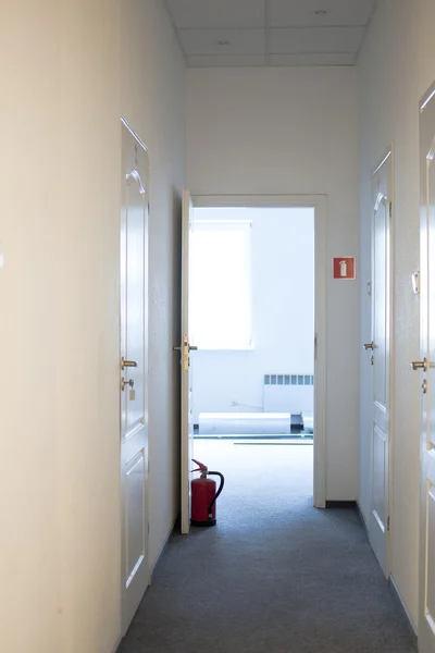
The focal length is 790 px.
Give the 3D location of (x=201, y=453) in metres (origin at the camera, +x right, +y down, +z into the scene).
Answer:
(-0.16, 1.29, 8.04)

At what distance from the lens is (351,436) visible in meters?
5.86

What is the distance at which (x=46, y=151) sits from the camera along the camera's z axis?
2162mm

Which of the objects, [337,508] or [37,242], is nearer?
[37,242]

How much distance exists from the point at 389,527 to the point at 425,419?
1238 millimetres

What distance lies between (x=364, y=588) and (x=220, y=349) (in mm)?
5944

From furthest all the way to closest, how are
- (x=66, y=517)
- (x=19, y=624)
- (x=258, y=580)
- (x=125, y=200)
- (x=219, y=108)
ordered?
(x=219, y=108) → (x=258, y=580) → (x=125, y=200) → (x=66, y=517) → (x=19, y=624)

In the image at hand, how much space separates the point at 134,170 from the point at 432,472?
184 cm

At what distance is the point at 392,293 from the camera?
4020 millimetres

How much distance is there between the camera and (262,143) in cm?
594

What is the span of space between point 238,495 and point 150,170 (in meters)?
2.99

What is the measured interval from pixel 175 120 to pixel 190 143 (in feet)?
2.07

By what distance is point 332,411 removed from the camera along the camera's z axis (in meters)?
5.86

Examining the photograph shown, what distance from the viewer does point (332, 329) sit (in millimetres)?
5867

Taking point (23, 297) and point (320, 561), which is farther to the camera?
point (320, 561)

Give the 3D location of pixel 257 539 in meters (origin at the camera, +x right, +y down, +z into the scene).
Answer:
(0.25, 1.34, 5.00)

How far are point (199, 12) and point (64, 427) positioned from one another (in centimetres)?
331

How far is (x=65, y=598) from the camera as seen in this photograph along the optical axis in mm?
2393

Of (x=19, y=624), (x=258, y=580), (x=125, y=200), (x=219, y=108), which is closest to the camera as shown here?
(x=19, y=624)

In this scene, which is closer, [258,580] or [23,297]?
[23,297]

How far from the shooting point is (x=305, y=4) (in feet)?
15.4

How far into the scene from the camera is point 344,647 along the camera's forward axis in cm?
336

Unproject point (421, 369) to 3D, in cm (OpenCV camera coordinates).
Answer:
(82, 17, 317)
